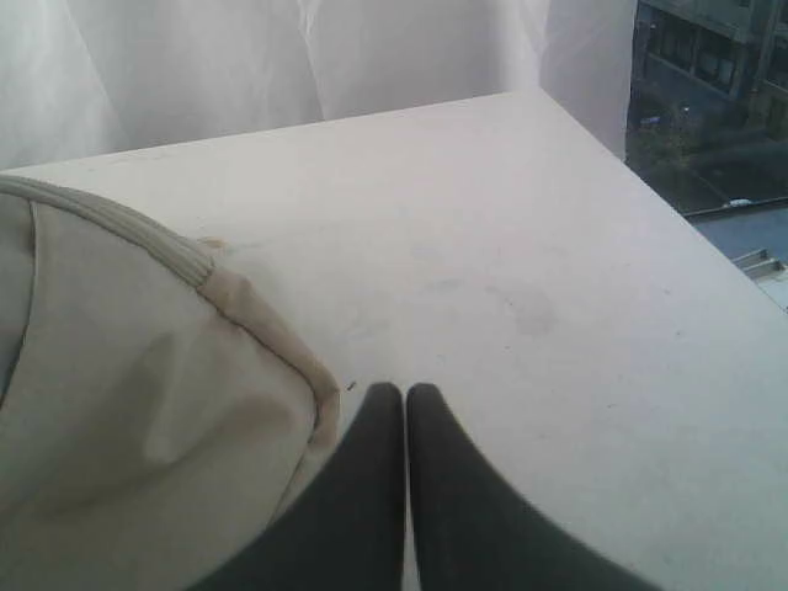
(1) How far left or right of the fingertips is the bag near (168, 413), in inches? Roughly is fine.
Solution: With respect to the gripper tips, the lateral displacement of the bag near (168, 413) is 4 inches to the left.
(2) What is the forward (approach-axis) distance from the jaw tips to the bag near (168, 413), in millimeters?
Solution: Looking down the gripper's axis, the fingertips are behind the bag near (168, 413) by 112 millimeters.
